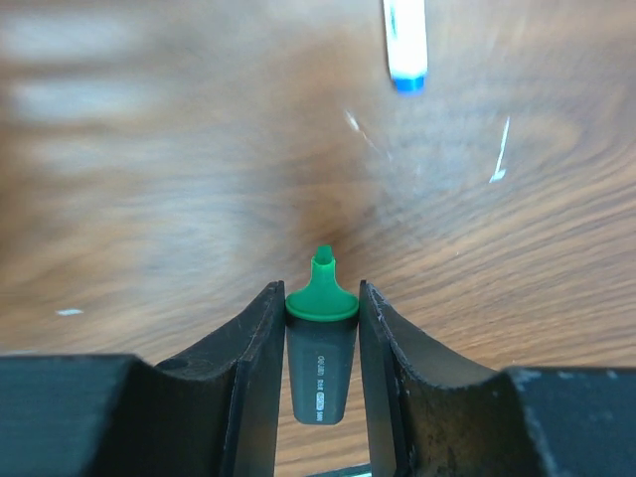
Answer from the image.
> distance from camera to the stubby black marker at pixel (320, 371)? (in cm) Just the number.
14.5
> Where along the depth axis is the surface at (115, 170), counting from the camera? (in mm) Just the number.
159
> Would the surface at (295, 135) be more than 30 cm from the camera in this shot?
nope
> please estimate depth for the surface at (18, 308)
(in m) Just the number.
0.190
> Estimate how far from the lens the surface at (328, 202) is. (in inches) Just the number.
6.6
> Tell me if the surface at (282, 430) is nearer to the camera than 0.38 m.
yep
